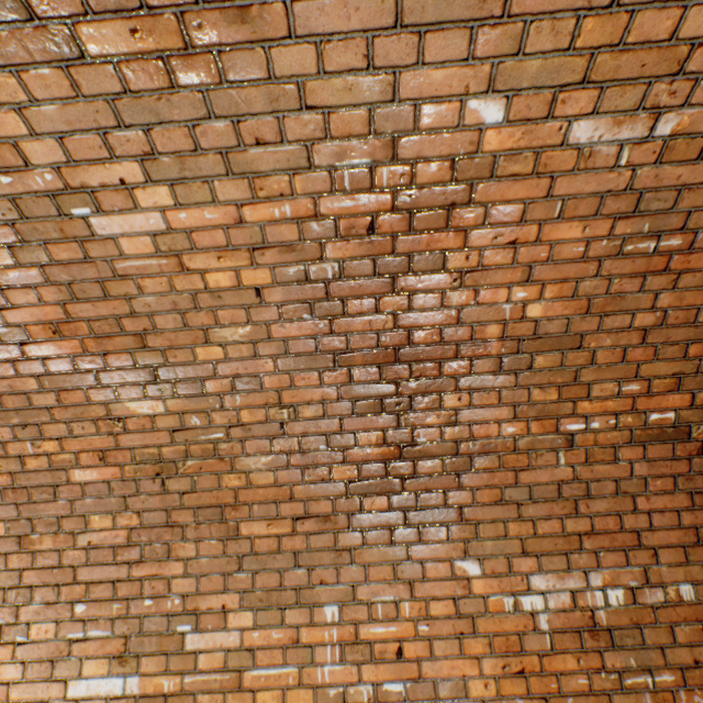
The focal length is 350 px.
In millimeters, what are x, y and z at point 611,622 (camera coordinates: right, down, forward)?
(1363, 1420, 1844)

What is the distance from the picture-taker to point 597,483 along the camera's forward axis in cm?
193

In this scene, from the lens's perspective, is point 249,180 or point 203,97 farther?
point 249,180

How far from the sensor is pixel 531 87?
3.84ft

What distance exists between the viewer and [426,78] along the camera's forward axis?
1142 millimetres

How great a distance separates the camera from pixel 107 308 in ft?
5.48

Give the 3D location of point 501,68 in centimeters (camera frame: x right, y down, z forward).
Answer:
(48, -91, 113)

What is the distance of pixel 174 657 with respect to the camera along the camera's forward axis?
1.89 m

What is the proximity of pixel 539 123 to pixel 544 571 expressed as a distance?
84.1 inches

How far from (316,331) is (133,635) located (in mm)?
1950

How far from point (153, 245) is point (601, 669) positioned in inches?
118

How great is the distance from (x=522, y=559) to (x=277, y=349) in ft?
5.71

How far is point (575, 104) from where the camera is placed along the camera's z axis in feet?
3.98

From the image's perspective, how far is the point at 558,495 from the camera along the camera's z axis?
1940 mm

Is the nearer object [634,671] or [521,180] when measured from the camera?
[521,180]

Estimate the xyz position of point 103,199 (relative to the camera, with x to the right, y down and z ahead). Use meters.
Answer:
(-0.97, -0.60, 1.38)

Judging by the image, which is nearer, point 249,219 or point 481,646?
point 249,219

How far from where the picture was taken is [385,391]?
1869 mm

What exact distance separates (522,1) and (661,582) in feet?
8.73

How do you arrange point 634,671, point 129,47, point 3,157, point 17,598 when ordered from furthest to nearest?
point 17,598, point 634,671, point 3,157, point 129,47

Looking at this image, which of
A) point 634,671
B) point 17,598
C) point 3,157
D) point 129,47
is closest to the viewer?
point 129,47

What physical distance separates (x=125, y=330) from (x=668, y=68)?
2370 millimetres

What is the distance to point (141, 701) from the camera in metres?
1.85
